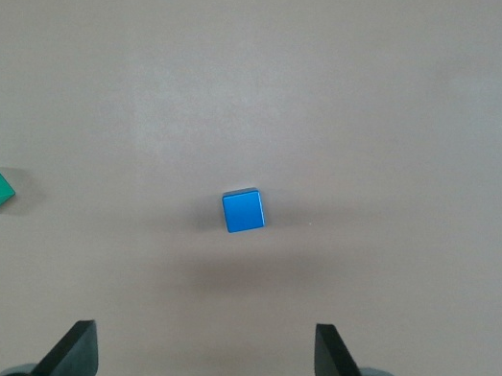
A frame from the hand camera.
### Check whether the end effector's approach axis comes within 11 millimetres of the blue cube. Reply YES or NO.
NO

### What is the forward (approach-axis) distance from the jaw tips to the blue cube?
about 329 millimetres

